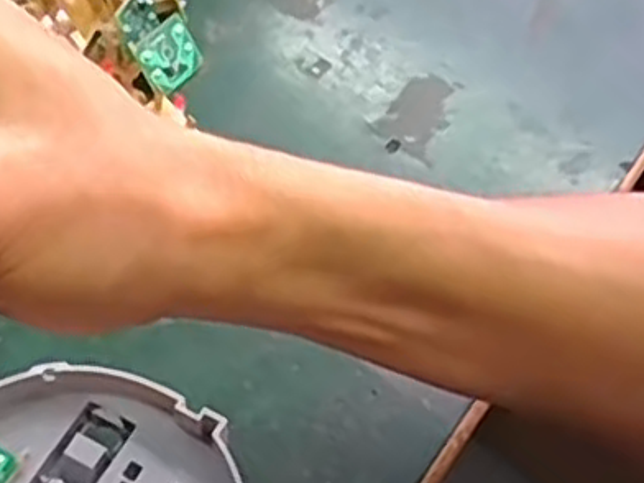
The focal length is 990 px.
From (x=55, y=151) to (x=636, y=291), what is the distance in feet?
0.50

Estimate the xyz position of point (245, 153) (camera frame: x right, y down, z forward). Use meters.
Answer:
(-0.016, -0.019, 0.213)

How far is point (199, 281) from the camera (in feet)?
0.66

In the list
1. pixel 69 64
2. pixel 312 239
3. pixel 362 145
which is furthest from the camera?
pixel 362 145

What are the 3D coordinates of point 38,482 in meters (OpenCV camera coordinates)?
(-0.086, 0.073, 0.292)

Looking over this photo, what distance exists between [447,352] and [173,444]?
99 millimetres

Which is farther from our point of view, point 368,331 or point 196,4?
point 196,4

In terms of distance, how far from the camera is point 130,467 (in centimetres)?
29.7

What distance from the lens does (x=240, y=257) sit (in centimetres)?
20.7

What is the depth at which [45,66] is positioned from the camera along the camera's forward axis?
6.92 inches

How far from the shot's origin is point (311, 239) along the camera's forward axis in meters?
0.22

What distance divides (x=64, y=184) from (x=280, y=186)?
0.183 ft

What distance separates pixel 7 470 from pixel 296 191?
0.14 m

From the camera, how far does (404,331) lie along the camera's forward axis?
0.24 m

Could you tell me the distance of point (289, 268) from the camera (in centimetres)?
21.6

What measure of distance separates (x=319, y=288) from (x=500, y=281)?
0.152 feet

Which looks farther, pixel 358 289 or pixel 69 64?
pixel 358 289

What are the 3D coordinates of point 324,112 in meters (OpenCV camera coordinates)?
(0.001, -0.055, 0.433)

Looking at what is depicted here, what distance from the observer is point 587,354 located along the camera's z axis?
25.6 centimetres

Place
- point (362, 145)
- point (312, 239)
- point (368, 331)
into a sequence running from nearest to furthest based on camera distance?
point (312, 239)
point (368, 331)
point (362, 145)

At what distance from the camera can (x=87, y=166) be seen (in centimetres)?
17.5
